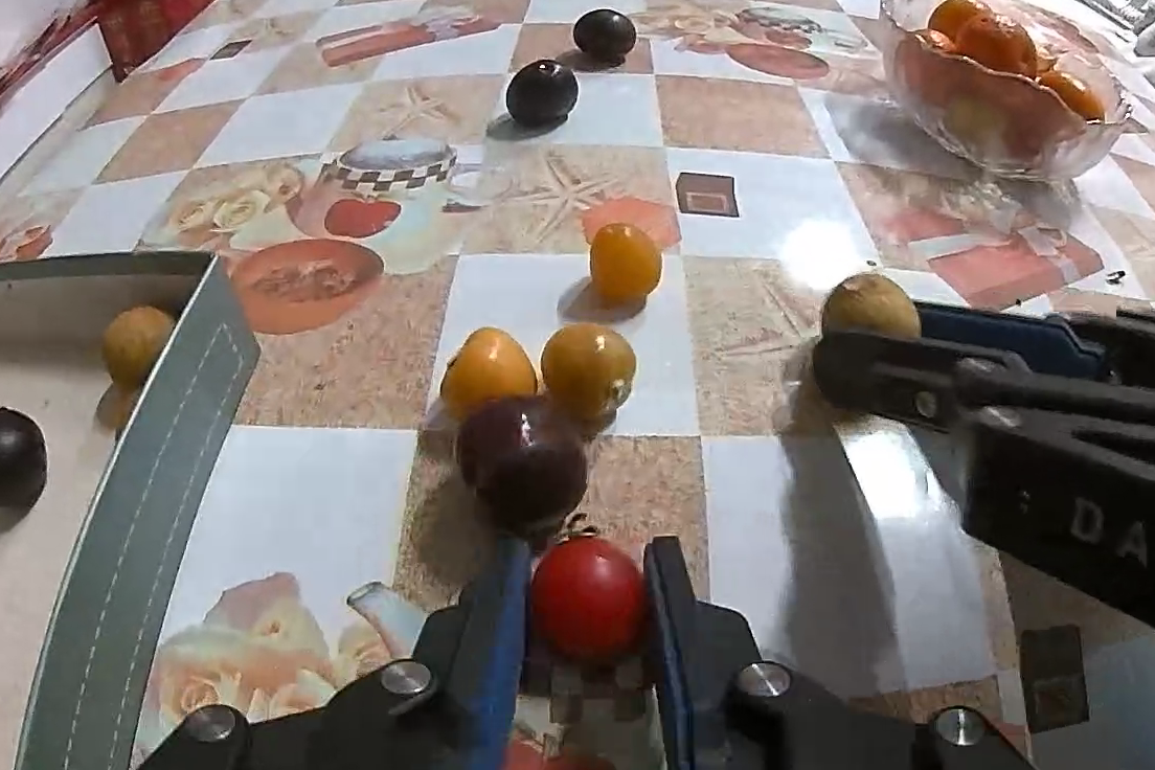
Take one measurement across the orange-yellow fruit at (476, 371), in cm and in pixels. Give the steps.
True size: about 2.0 cm
Opposite edges: (442, 384), (526, 354)
Apparent size = sqrt((526 - 442)^2 + (384 - 354)^2) = 89 px
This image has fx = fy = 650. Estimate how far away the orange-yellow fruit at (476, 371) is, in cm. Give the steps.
Distance = focal length * true size / apparent size = 650 * 2.0 / 89 = 14.6 cm
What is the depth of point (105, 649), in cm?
9.3
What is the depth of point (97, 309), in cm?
15.0
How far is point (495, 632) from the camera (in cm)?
9.0
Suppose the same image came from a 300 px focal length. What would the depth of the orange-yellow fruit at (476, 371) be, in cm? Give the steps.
Distance = focal length * true size / apparent size = 300 * 2.0 / 89 = 6.7 cm
